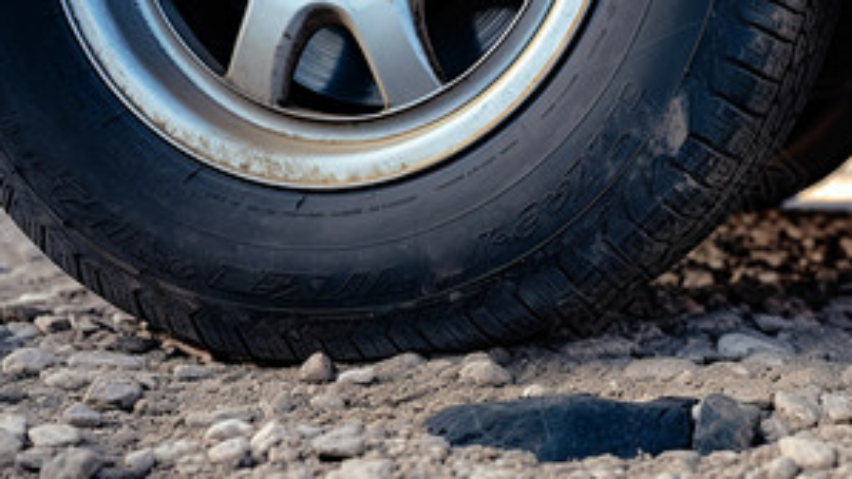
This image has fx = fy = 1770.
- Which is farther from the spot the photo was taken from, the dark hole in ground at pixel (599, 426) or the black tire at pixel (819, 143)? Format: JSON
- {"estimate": "black tire"}
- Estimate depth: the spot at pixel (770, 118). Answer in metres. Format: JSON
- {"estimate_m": 1.127}
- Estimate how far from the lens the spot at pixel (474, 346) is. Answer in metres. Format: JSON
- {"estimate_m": 1.169}
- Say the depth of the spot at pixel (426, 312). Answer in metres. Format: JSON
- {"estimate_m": 1.156}
